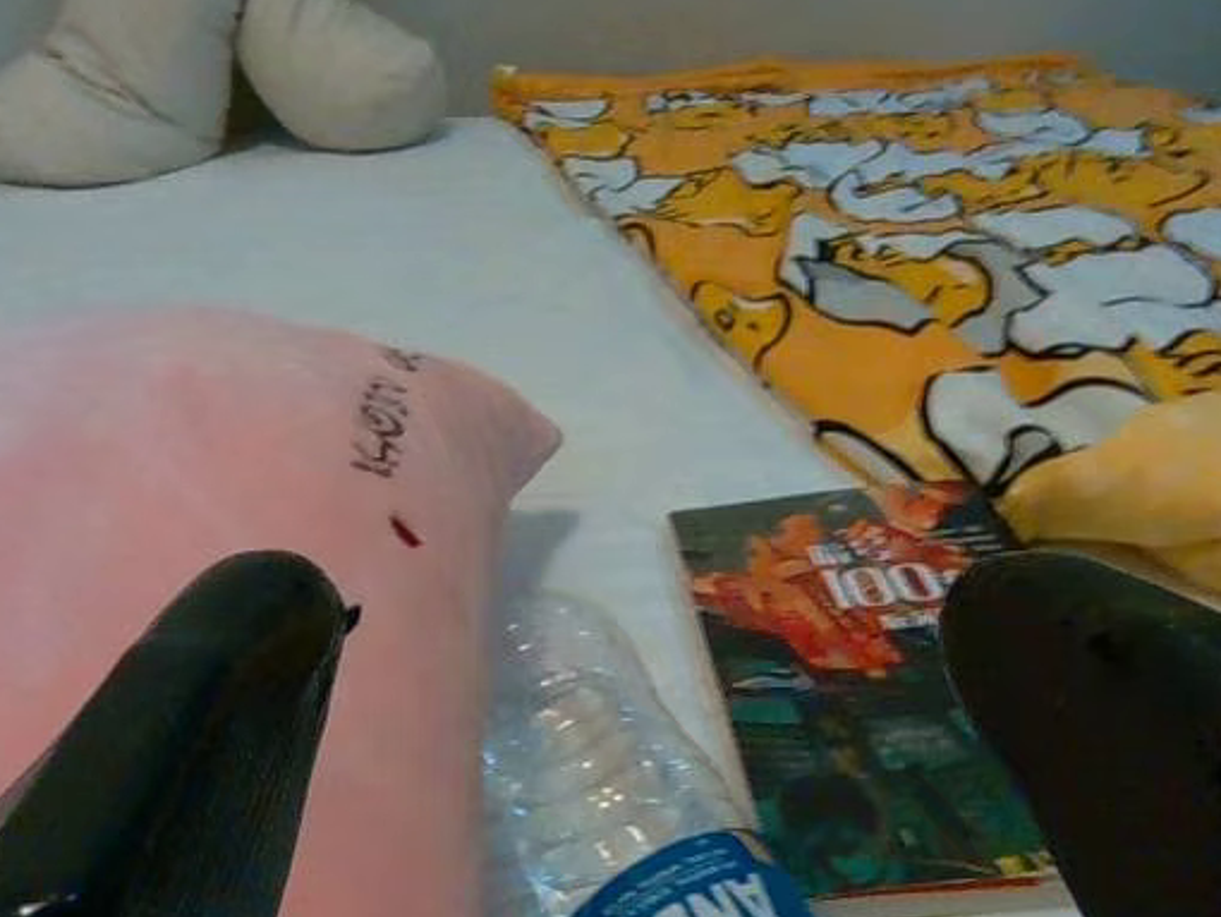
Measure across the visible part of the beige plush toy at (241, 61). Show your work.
True size ≈ 40.5 cm
Edge pixels: (15, 61), (436, 61)
Size in the image = 436 - 15 = 421 px
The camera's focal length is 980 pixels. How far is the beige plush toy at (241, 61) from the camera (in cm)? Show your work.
Depth = focal length · true size / size in the image = 980 · 40.5 / 421 = 94.3 cm
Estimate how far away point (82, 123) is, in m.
0.921
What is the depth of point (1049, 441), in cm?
42.4
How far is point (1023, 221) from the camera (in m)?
0.736
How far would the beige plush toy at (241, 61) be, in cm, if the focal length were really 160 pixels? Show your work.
Depth = focal length · true size / size in the image = 160 · 40.5 / 421 = 15.4 cm
